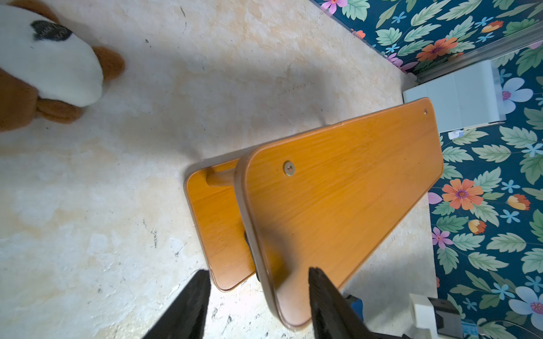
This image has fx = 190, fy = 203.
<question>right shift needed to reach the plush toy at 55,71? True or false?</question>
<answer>false</answer>
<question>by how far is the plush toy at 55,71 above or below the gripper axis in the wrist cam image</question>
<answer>Nudge it 8.7 centimeters up.</answer>
